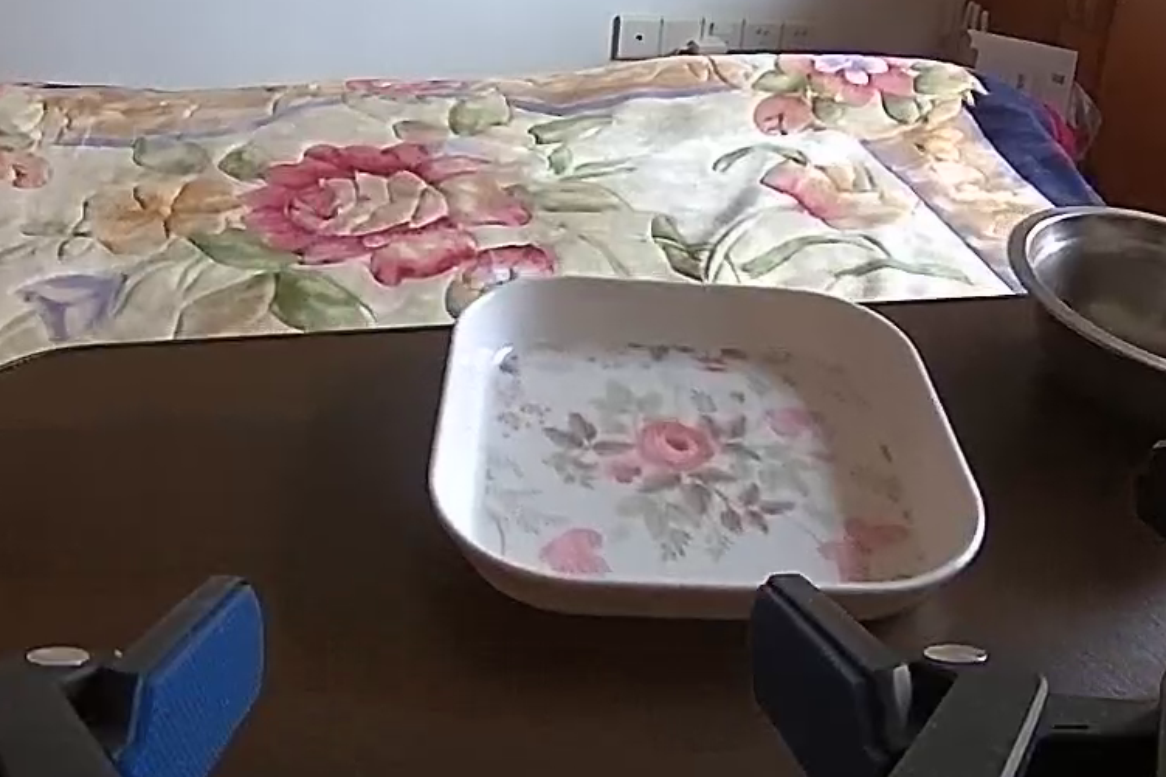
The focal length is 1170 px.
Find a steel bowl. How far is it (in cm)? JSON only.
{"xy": [1143, 303], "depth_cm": 41.0}
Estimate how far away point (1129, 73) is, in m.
1.727
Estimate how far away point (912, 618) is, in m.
0.285
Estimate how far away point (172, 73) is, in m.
1.936
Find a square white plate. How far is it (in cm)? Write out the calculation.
Location: (636, 444)
Edge pixels: (435, 438), (966, 464)
Span in pixels = √((966 − 435)² + (464 − 438)²) = 532 px
Actual span ≈ 14.7 cm
Distance from the camera = focal length × actual span / span in pixels = 1170 × 14.7 / 532 = 32.3 cm
